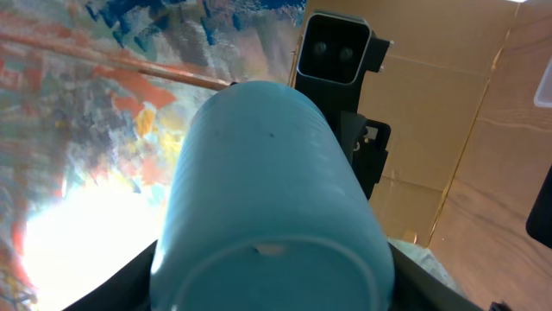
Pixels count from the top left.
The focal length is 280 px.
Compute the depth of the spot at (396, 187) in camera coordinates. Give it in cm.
96.1 cm
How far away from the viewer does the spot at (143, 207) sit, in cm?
112.6 cm
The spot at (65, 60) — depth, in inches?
41.4 in
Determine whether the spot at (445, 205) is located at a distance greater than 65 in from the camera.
No
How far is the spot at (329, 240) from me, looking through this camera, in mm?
64 mm
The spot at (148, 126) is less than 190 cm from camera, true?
Yes
